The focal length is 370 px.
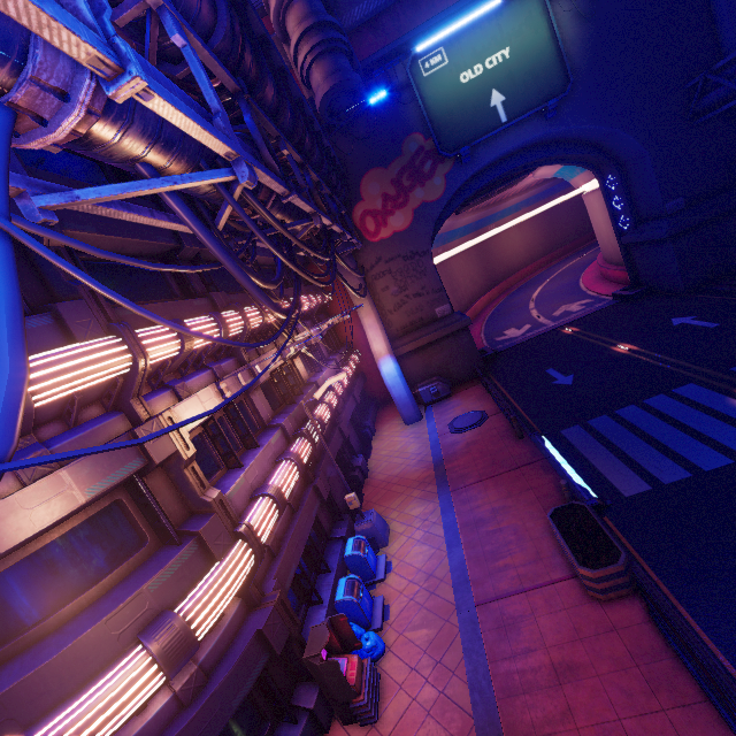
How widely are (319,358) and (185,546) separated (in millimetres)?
15386

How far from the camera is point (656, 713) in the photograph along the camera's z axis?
19.7ft

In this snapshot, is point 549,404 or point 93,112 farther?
point 549,404

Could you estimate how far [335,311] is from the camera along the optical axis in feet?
87.7

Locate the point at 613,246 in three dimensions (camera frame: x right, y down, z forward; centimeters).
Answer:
(1976, -976, 2961)

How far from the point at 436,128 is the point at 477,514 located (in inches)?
806

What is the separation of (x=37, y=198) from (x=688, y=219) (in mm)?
28360

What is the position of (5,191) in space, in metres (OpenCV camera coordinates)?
(-2.77, -1.35, 2.81)

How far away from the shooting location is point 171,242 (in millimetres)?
10742

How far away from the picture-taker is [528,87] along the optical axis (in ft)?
65.9

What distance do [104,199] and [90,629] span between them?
6.24 meters

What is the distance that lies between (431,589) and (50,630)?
836 centimetres

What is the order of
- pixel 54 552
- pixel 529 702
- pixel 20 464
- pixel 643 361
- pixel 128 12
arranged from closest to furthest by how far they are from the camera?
pixel 20 464, pixel 128 12, pixel 54 552, pixel 529 702, pixel 643 361

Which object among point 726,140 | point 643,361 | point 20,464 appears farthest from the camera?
point 726,140

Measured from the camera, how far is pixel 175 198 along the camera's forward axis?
527 centimetres

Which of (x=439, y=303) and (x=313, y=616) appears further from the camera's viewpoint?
(x=439, y=303)

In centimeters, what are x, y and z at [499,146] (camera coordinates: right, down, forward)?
(767, -1290, 2144)

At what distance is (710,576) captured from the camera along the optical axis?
7648 mm

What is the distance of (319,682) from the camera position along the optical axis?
7.72 m

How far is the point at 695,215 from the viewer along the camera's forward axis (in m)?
20.9

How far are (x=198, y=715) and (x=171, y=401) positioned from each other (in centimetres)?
585

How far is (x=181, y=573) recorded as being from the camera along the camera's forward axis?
6.60 metres

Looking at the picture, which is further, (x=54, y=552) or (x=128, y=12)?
(x=54, y=552)
